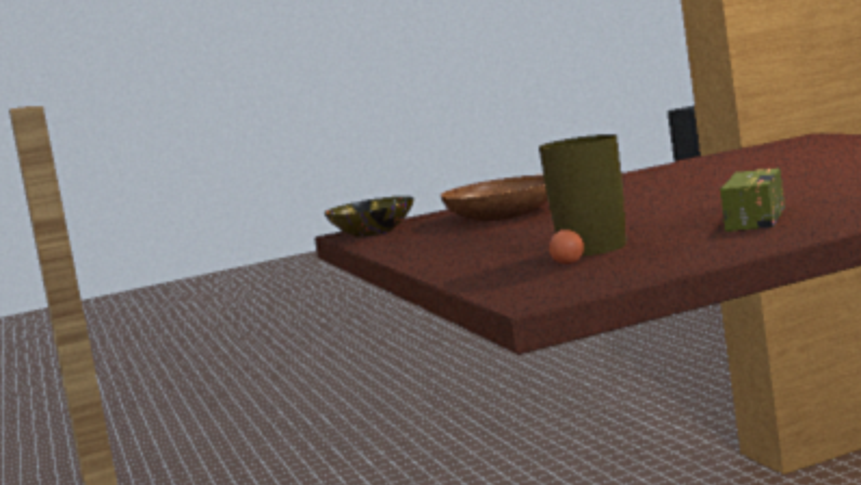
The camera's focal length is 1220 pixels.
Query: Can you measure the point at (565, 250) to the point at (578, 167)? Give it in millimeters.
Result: 81
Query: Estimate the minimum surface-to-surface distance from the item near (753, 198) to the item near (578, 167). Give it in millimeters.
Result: 92
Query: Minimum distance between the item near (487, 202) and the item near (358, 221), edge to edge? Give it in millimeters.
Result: 36
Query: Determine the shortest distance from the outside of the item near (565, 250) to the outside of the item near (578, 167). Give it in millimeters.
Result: 14
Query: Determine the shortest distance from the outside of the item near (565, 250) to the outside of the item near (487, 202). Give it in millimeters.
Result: 272
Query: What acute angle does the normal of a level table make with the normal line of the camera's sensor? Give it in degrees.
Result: 81
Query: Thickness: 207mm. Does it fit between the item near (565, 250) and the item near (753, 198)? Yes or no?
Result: no
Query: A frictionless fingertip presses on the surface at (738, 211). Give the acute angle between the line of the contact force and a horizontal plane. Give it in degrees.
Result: 0
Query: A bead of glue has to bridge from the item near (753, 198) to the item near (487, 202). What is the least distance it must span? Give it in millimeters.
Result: 258
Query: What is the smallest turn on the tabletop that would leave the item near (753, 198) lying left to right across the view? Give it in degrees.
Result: 67
